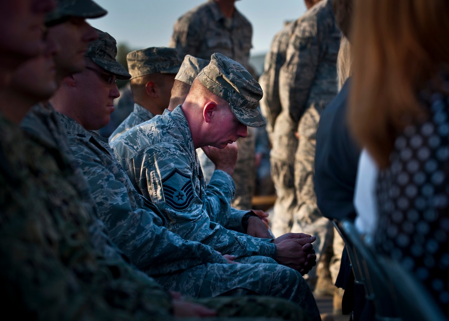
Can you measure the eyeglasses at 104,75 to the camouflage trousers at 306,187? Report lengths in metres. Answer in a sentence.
A straight line from the eyeglasses at 104,75 to the camouflage trousers at 306,187 would be 1.785 metres long.

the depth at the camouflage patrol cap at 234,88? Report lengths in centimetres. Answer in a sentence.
From the lens, the camouflage patrol cap at 234,88 is about 254.6 centimetres away.

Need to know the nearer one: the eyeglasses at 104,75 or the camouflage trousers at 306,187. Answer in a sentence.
In this photo, of the eyeglasses at 104,75 and the camouflage trousers at 306,187, the one closer to the camera is the eyeglasses.

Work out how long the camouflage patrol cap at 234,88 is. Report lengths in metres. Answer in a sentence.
Along its longest axis, the camouflage patrol cap at 234,88 measures 0.288 metres.

